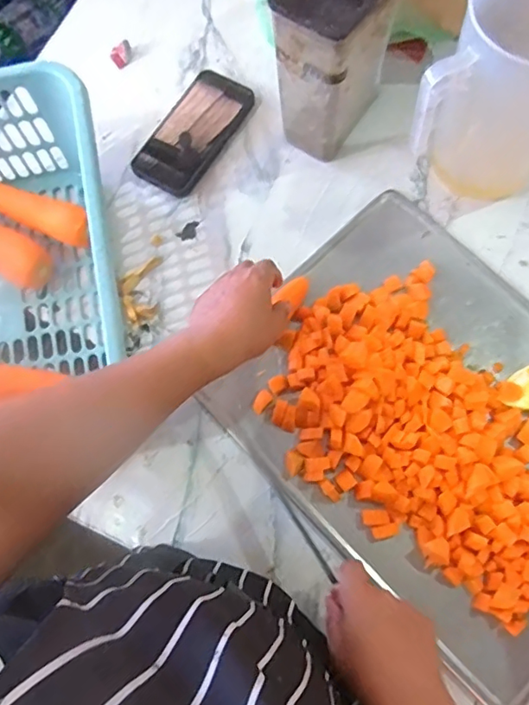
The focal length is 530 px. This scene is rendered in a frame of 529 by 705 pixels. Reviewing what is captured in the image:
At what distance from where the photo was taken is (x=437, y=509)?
1.633ft

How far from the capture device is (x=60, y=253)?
0.647m

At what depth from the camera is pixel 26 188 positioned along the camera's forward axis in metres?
0.675

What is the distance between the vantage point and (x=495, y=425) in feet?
1.696

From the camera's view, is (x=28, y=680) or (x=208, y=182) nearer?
(x=28, y=680)

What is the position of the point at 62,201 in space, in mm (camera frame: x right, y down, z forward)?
(-247, -185, 687)

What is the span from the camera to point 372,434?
1.734ft

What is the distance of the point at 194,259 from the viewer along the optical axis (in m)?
0.636

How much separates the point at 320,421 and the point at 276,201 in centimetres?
27.9

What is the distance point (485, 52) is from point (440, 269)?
0.685 feet

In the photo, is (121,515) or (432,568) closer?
(432,568)

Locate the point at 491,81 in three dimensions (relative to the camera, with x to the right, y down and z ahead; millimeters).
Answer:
(211, -249, 496)

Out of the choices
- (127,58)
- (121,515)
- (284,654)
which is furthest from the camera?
(127,58)

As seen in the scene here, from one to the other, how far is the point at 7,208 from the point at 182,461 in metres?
0.389

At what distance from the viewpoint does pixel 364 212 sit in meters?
0.625

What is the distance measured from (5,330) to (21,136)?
0.215m

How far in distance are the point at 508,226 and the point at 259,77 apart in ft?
1.208

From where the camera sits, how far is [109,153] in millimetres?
668

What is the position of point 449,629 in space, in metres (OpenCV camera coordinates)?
(0.175, 0.261, 0.480)

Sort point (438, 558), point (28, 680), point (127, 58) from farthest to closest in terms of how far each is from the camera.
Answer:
point (127, 58)
point (438, 558)
point (28, 680)

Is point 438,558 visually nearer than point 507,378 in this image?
Yes

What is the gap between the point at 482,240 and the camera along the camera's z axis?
1.991 feet
